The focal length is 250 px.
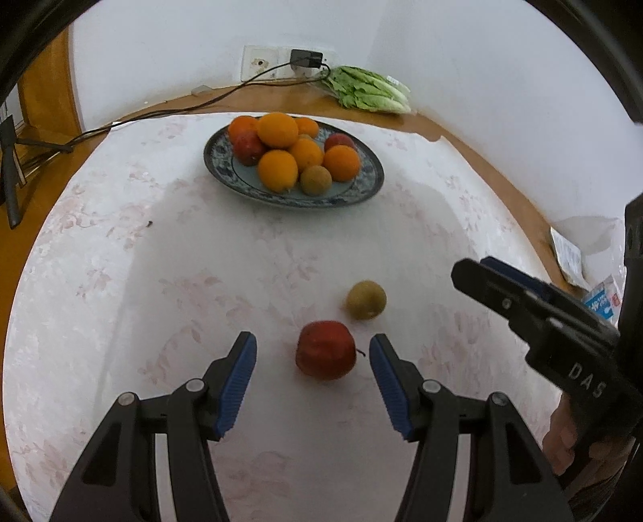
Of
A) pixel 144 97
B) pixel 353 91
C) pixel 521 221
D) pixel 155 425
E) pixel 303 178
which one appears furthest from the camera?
pixel 353 91

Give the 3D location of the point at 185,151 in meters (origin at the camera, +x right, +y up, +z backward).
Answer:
(-0.136, 0.132, -0.217)

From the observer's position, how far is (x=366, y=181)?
22.3 cm

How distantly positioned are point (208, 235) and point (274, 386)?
0.112 meters

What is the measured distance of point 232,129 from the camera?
202mm

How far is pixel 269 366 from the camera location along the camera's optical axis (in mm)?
126

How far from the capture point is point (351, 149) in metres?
0.205

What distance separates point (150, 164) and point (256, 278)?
179mm

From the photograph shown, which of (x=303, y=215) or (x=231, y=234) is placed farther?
(x=303, y=215)

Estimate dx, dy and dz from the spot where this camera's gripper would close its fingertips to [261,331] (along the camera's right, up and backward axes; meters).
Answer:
(-0.028, 0.002, -0.005)

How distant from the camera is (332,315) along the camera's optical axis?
151 millimetres

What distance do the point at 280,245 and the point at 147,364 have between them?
4.61 inches

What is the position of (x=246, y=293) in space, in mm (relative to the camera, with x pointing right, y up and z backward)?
(-40, -12, -147)

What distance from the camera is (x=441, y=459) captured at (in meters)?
0.042

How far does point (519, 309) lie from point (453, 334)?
8.4 centimetres

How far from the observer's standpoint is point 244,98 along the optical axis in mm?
343

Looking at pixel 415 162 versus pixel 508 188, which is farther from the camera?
pixel 508 188

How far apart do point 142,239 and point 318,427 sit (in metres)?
0.171

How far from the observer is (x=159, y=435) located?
3.51 inches

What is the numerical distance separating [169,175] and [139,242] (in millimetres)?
83

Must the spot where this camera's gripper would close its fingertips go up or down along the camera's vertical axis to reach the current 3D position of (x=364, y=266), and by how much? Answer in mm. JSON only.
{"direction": "up", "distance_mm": 40}

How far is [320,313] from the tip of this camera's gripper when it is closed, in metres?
0.023

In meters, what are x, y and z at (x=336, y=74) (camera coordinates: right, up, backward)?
(0.052, 0.409, -0.383)

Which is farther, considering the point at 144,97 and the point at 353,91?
the point at 353,91

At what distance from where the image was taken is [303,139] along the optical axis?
7.76 inches

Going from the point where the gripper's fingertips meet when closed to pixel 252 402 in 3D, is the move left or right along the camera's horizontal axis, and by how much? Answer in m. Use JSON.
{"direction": "left", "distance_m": 0.030}

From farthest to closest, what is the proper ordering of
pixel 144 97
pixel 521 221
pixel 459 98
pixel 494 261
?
pixel 459 98, pixel 521 221, pixel 144 97, pixel 494 261
